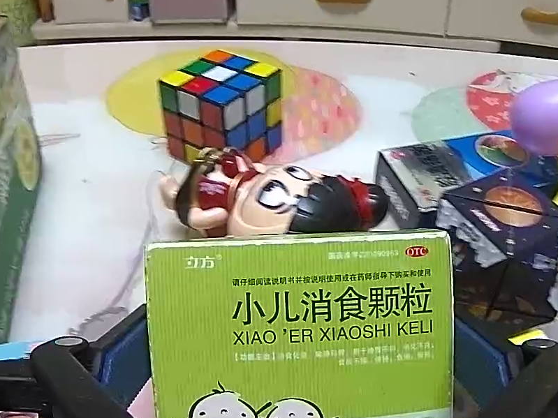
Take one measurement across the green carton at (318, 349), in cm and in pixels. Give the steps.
True size ≈ 7.0 cm
Edge pixels: (150, 357), (454, 344)
Size in the image = √((454 - 150)² + (357 - 344)²) = 304 px
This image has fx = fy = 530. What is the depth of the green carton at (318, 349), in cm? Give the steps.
Depth = focal length · true size / size in the image = 530 · 7.0 / 304 = 12.2 cm
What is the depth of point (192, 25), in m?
1.208
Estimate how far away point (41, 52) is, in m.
0.391
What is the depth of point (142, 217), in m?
0.243
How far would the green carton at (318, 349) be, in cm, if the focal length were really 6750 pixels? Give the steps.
Depth = focal length · true size / size in the image = 6750 · 7.0 / 304 = 155.4 cm
